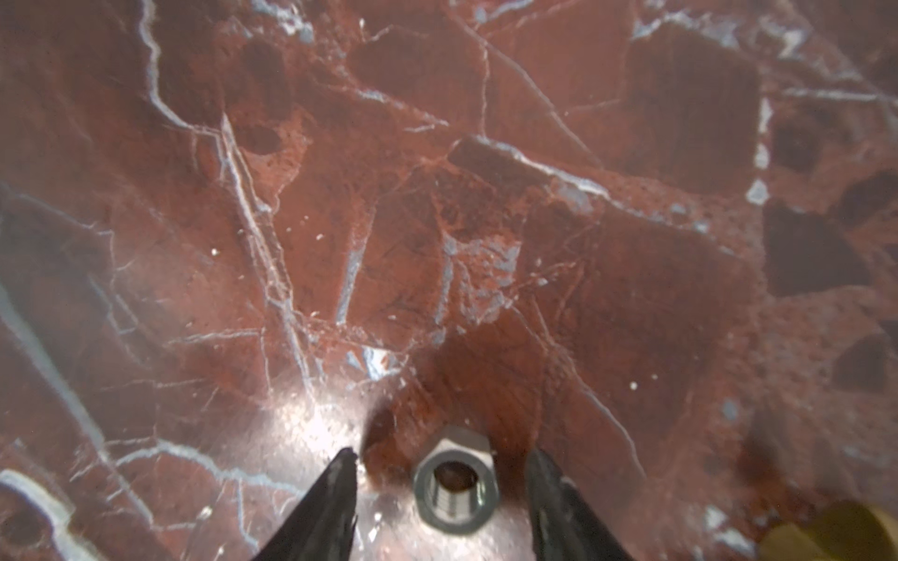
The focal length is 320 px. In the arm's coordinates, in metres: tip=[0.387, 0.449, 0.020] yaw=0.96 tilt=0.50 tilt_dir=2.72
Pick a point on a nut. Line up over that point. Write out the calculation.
Nut: pixel (454, 485)
Going straight down, the gripper lands at: (442, 461)
Error right in the image ≈ 0.004 m
Error up in the image ≈ -0.009 m
Image right, in the arm's axes = (cos(yaw), sin(yaw)) = (cos(0.96), sin(0.96)) = (0.574, 0.819)
Image up, in the arm's axes = (-sin(yaw), cos(yaw)) = (-0.819, 0.574)
Move = error right · image right + error up · image up = 0.004 · (0.574, 0.819) + (-0.009) · (-0.819, 0.574) = (0.010, -0.002) m
New position = tip + move = (0.387, 0.449) + (0.010, -0.002) = (0.397, 0.447) m
Distance to move = √(0.010² + (-0.002)²) = 0.010 m
Lined up before the move (within 0.02 m)? 0.010 < 0.02, so yes
